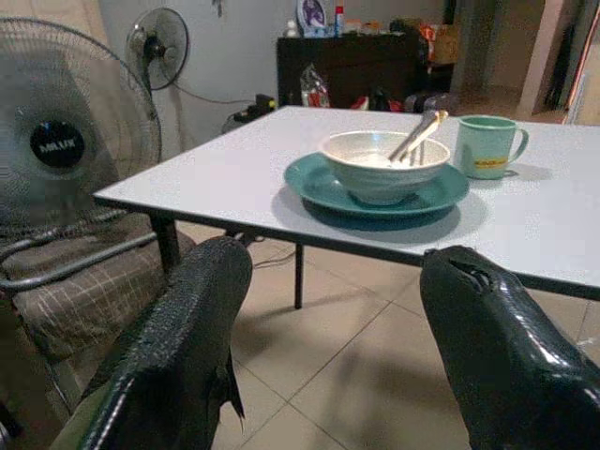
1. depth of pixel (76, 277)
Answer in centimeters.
81.4 centimeters
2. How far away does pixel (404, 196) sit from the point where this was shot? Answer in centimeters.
45.0 centimeters
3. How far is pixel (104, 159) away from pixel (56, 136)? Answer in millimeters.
102 millimeters
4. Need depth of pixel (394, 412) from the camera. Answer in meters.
0.933 meters
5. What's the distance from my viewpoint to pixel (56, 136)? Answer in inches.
29.8 inches
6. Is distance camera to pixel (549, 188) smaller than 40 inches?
Yes
